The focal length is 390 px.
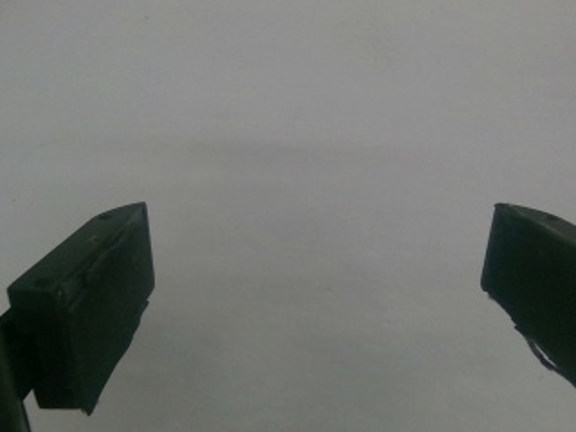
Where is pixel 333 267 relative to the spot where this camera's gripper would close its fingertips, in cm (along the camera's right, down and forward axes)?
(0.9, 1.2, 2.8)

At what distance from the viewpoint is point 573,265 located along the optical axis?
2.90 inches

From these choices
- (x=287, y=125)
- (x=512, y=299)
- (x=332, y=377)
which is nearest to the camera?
(x=512, y=299)

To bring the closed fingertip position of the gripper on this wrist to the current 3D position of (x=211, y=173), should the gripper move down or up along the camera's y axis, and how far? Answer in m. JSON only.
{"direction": "up", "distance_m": 0.023}

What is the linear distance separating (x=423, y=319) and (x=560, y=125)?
140mm

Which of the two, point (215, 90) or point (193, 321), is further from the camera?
point (215, 90)

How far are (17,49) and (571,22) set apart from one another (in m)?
0.327

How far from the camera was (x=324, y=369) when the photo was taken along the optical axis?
12.2 centimetres

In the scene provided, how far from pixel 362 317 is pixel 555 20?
0.253 meters

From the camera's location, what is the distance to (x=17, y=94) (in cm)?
16.3

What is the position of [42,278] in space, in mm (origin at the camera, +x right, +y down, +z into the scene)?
(-39, 10, 61)

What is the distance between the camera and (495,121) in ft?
0.640

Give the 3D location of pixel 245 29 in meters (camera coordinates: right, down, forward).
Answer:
(-0.023, -0.099, 0.205)

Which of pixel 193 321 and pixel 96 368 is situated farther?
pixel 193 321

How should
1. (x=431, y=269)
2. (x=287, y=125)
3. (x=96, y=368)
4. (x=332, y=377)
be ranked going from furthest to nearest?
1. (x=287, y=125)
2. (x=431, y=269)
3. (x=332, y=377)
4. (x=96, y=368)

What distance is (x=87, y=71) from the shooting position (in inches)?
6.89

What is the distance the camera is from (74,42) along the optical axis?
0.183m

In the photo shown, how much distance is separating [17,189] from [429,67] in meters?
0.202

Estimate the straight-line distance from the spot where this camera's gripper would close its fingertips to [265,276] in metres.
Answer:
0.031

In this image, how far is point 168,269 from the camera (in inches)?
5.21

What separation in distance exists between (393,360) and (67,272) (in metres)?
0.102

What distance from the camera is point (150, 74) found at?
0.586ft

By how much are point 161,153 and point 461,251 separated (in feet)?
0.409

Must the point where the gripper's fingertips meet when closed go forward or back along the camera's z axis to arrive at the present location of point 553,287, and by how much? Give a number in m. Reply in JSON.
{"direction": "back", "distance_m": 0.035}

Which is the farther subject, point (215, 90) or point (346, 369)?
point (215, 90)

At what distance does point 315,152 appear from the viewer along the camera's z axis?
0.168 metres

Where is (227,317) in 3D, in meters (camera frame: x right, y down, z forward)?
(-0.020, 0.033, 0.127)
